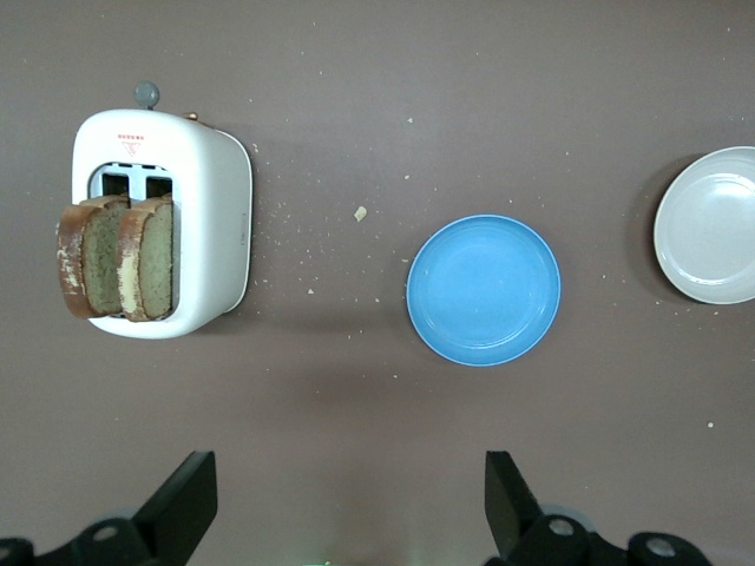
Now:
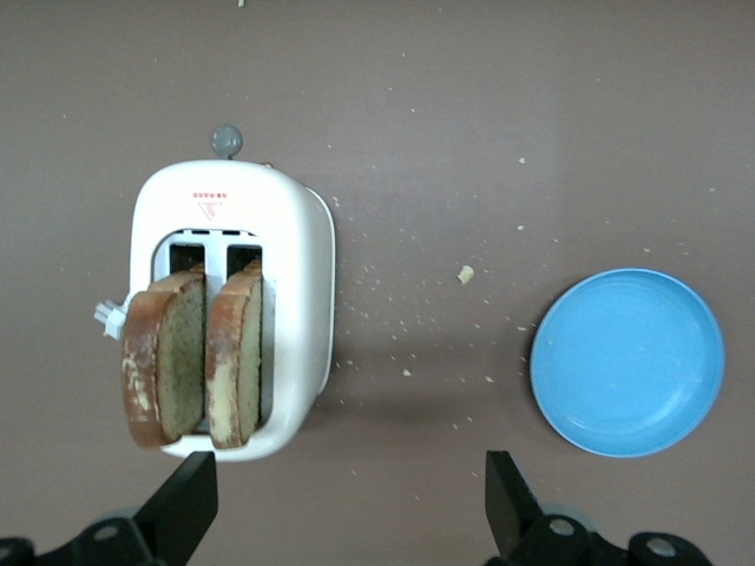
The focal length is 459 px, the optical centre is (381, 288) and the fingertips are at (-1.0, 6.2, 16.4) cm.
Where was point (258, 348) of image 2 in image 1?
[170, 256]
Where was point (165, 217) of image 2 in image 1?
[97, 152]
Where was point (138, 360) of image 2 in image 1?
[68, 251]
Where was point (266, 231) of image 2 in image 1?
[174, 167]
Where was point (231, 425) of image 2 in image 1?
[136, 301]
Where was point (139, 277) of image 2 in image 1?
[79, 197]
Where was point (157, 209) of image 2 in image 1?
[91, 145]
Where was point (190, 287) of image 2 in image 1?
[114, 205]
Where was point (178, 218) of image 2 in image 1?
[107, 154]
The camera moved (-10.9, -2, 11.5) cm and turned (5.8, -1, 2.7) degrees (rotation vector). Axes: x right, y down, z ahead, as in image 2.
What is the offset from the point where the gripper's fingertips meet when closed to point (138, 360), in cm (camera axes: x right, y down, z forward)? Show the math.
In image 1: (68, 251)
Lens distortion: too large to triangulate
Depth ≈ 24.6 cm
Right of the camera = (x - centre x) · depth / focal length = (138 - 381) · 24.6 / 459 = -13.0 cm
Down from the camera = (y - centre y) · depth / focal length = (360 - 288) · 24.6 / 459 = 3.9 cm
Offset = (right, down, depth) - fingertips = (-13.0, 3.9, 24.6) - (-1.0, 6.2, 16.4) = (-12.0, -2.3, 8.2) cm
Between the fingers? no
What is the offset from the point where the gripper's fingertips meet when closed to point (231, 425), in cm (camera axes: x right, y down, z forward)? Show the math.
In image 1: (136, 301)
Lens distortion: small
With the camera's turn undone = (136, 301) rotated by (-5.8, 1, -2.7) degrees = (146, 359)
Disparity in x = 146 - 231 = -85 px
Pixels from centre = 146 - 381 = -235 px
Depth = (focal length · move right - pixels from centre · move ahead) / disparity = (459 · (-10.9) - (-235) · 11.5) / (-85) = (-5003.1 - (-2702.5)) / (-85) = -2300.6 / (-85) = 27.1 cm
Right of the camera = (x - centre x) · depth / focal length = (231 - 381) · 27.1 / 459 = -8.9 cm
Down from the camera = (y - centre y) · depth / focal length = (425 - 288) · 27.1 / 459 = 8.1 cm
Offset = (right, down, depth) - fingertips = (-8.9, 8.1, 27.1) - (-1.0, 6.2, 16.4) = (-7.9, 1.9, 10.7) cm
Between the fingers? no
